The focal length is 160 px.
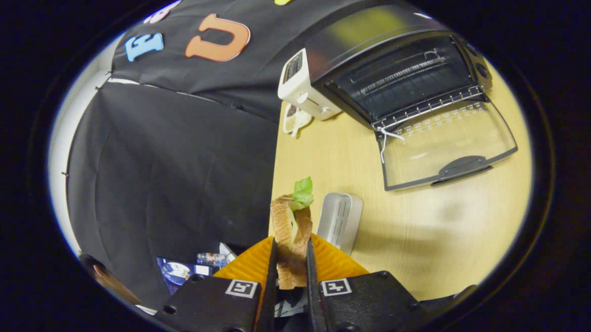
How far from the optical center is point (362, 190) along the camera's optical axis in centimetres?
33.4

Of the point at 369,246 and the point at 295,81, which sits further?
the point at 295,81

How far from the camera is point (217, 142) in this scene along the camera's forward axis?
0.914 m

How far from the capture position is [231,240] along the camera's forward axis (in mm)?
880

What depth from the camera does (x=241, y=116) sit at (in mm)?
1011

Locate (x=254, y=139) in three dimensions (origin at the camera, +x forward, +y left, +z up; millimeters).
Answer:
(1046, 272, 202)

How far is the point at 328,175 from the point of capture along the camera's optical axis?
0.437 m

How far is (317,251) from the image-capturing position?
0.344 ft

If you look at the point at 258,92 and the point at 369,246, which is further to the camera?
the point at 258,92

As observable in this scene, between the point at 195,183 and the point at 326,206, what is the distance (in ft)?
2.633

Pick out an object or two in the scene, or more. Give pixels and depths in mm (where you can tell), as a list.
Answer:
- small white dish (295, 120): 621 mm
- black toaster oven (398, 69): 167 mm
- white toaster (300, 85): 363 mm
- wooden table (419, 241): 188 mm
- grey-white tray (339, 221)
- sandwich (292, 226): 130 mm

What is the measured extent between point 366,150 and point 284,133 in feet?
1.508

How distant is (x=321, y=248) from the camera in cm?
11.0

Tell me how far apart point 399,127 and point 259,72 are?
746 millimetres

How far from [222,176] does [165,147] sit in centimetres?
43.1

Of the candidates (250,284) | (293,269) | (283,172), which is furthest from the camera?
(283,172)

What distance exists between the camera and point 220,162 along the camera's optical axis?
914 mm

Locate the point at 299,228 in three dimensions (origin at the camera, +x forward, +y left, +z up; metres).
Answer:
(0.130, -0.004, -0.061)
